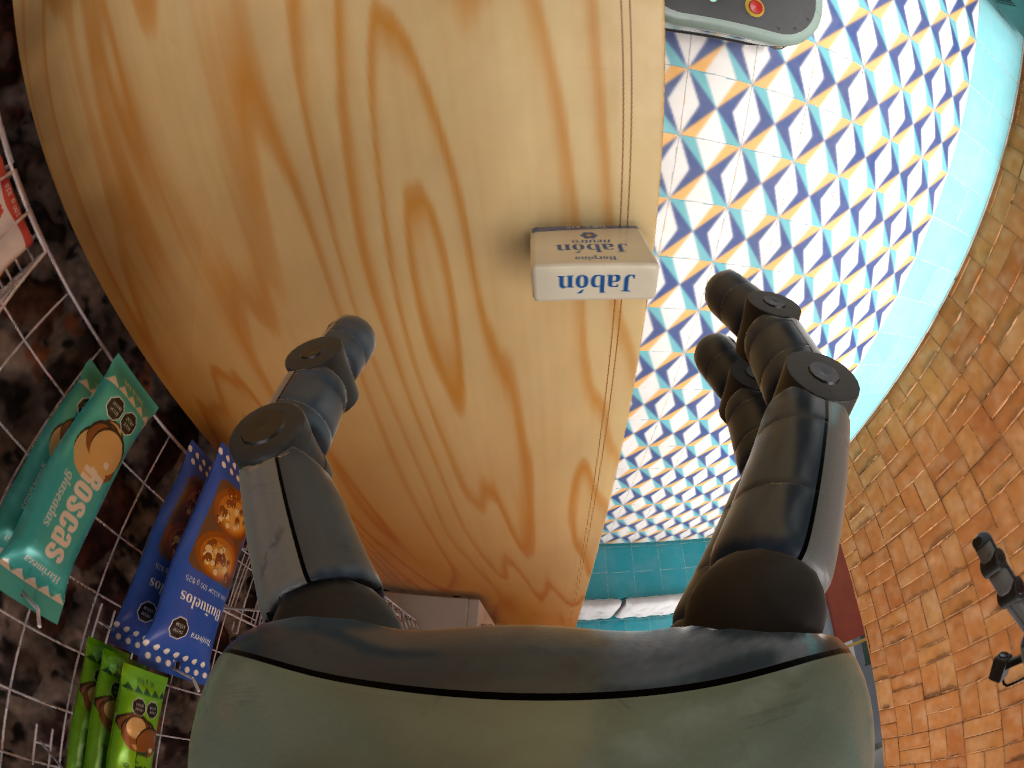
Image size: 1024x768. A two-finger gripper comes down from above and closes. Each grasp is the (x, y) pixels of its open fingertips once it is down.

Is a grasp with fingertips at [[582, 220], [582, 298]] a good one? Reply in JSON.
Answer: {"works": true}

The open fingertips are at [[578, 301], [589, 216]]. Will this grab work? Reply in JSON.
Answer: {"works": true}

